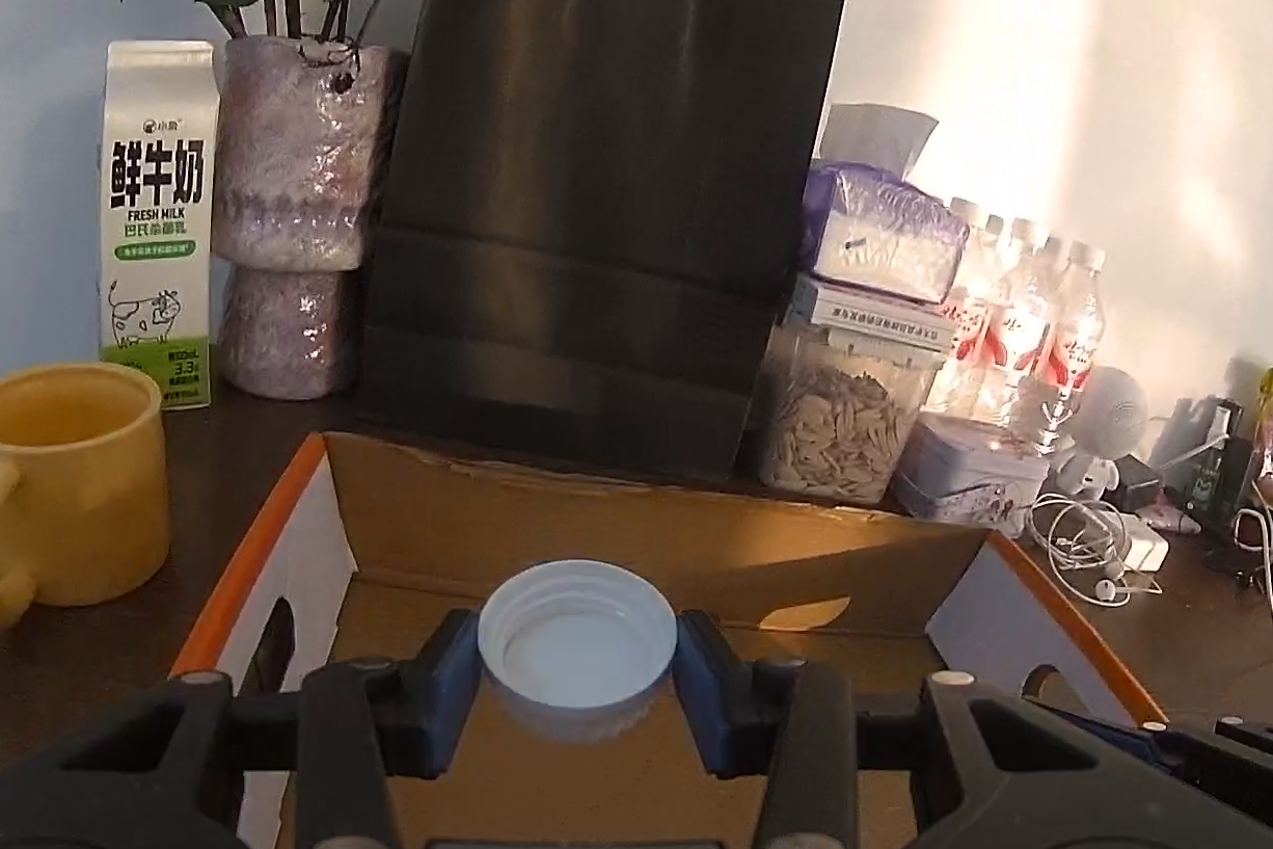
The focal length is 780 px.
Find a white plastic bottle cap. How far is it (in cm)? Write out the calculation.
Position in the image: (575, 647)
Opposite edges: (478, 635), (676, 635)
Apparent span = 676 − 478 = 198 px
Real span ≈ 3.4 cm
Distance from the camera = focal length × real span ÷ apparent span = 780 × 3.4 ÷ 198 = 13.4 cm
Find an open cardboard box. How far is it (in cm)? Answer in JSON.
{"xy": [669, 534], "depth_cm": 33.9}
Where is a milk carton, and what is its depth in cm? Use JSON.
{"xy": [157, 224], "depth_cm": 40.1}
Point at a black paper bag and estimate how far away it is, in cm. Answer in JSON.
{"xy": [601, 213], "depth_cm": 46.0}
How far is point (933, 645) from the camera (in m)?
0.370
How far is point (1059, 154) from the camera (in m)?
0.534
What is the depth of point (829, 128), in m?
0.521
